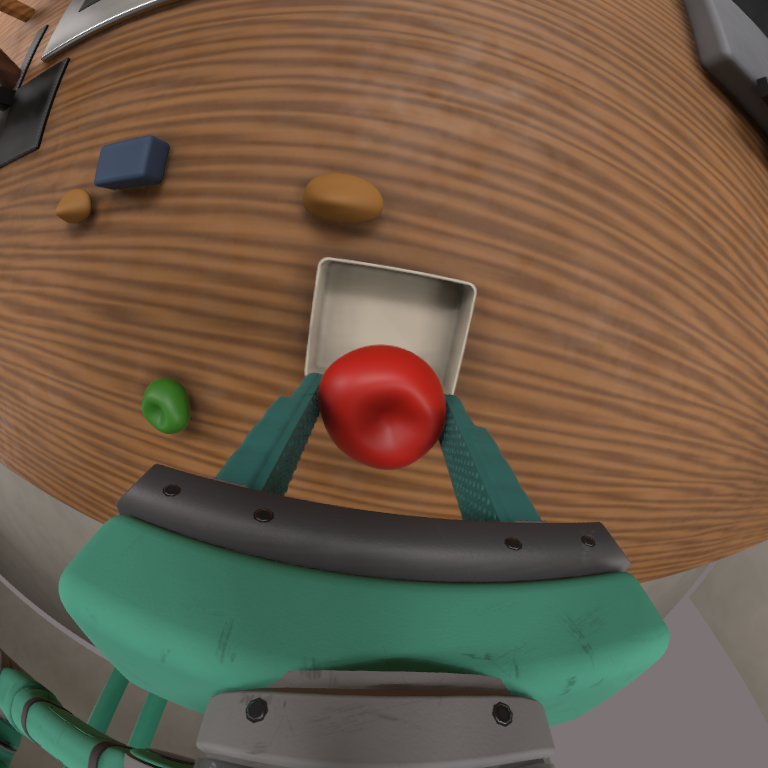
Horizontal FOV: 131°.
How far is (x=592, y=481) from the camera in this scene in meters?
0.454

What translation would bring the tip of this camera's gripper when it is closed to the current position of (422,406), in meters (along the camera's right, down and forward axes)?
(0.022, 0.000, -0.036)

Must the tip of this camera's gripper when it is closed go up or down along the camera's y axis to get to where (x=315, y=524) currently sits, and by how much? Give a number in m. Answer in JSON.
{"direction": "down", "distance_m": 0.020}

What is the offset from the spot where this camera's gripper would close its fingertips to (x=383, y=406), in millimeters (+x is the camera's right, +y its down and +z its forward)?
(1, 1, -33)

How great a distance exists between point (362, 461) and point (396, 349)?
6.6 cm

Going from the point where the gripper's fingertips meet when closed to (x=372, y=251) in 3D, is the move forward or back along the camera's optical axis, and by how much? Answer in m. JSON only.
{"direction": "forward", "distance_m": 0.144}

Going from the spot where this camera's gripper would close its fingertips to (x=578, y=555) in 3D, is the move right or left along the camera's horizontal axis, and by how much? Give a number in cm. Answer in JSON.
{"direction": "right", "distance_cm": 5.0}

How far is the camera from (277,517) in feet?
0.221

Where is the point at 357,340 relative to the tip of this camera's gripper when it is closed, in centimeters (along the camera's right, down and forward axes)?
(-2.9, -6.1, 17.3)

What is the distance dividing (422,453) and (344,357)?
67 millimetres

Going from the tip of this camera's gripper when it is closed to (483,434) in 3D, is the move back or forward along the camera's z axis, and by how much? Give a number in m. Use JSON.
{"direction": "back", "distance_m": 0.053}

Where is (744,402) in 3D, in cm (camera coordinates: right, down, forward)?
(76.9, 3.9, 41.3)

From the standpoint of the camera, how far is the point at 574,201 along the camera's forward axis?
0.325 m

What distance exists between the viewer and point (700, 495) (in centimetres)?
48.5

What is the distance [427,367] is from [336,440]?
64 mm

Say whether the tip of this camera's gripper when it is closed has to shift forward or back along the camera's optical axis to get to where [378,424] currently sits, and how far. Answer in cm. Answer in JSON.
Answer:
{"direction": "back", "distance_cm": 2.7}

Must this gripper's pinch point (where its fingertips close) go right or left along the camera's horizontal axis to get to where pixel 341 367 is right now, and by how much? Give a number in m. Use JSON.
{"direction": "left", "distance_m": 0.020}

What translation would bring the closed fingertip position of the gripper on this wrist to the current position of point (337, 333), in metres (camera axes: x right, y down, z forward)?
(-0.052, -0.069, 0.171)

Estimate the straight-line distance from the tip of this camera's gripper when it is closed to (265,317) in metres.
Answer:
0.235

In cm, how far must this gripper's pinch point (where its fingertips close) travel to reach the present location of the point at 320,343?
19.7
